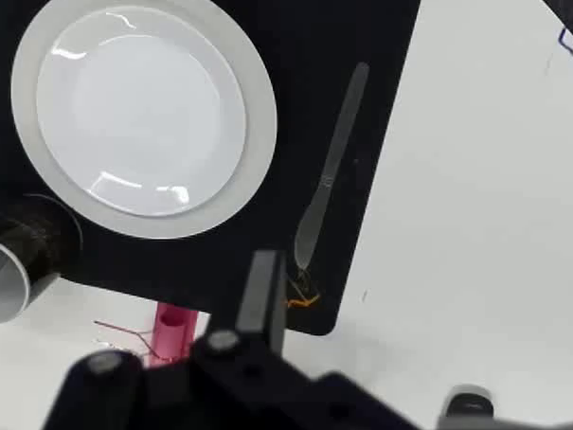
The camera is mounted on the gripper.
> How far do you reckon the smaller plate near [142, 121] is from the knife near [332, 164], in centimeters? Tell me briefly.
approx 18.1cm
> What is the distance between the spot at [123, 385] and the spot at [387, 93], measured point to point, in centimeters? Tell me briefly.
Somewhere around 50.3cm.
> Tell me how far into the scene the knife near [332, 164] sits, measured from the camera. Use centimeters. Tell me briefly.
Around 61.0cm.
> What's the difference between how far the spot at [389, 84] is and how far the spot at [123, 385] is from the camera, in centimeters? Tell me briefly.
46.6cm more distance.
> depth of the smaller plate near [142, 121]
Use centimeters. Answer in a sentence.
I'd estimate 61.0cm.
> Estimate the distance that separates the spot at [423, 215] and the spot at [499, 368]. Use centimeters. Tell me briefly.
Looks like 19.3cm.
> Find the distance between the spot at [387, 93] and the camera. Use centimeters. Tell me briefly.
Around 57.5cm.
